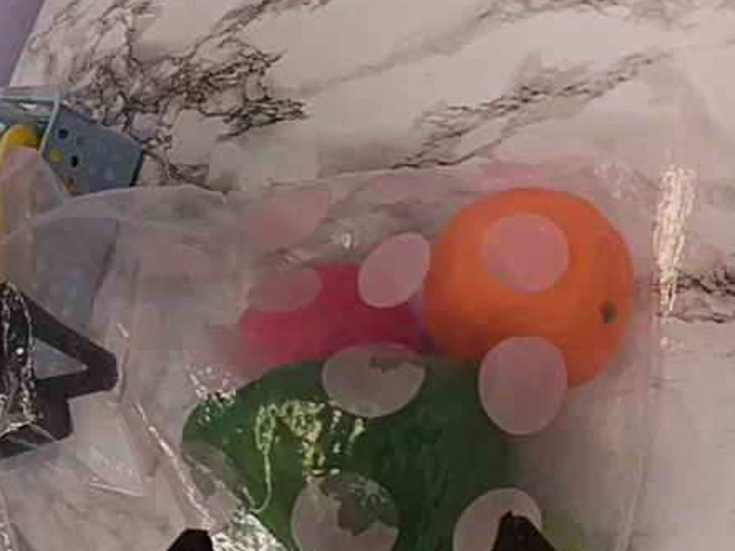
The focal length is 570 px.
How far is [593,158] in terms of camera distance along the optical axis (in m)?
0.233

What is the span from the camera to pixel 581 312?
0.155m

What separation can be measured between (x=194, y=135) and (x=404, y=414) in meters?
0.298

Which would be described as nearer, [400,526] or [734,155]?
[400,526]

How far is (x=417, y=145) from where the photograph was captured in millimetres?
280

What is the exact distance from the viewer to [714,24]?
211 millimetres

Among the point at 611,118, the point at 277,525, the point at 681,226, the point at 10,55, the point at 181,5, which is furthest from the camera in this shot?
the point at 10,55

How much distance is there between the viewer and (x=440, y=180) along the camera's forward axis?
0.270 meters

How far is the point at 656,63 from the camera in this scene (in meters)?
0.223

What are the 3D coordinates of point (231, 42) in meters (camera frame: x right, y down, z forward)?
(-0.096, -0.166, 0.377)

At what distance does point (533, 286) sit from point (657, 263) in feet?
0.291

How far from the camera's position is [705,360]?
19.4cm

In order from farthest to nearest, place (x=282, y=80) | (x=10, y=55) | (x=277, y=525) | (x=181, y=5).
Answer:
1. (x=10, y=55)
2. (x=181, y=5)
3. (x=282, y=80)
4. (x=277, y=525)

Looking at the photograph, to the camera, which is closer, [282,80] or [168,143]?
[282,80]

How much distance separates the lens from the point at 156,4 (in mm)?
449

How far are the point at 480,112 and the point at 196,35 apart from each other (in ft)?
0.833

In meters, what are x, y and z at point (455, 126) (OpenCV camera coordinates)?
(0.043, -0.072, 0.271)

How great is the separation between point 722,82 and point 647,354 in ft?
0.401

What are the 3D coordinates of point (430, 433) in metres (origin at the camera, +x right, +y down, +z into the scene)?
(0.016, 0.039, 0.138)

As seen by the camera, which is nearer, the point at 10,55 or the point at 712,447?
the point at 712,447

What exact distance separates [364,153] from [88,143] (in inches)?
7.95

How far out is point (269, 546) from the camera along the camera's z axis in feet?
0.424

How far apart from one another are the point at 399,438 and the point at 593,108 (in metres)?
0.178
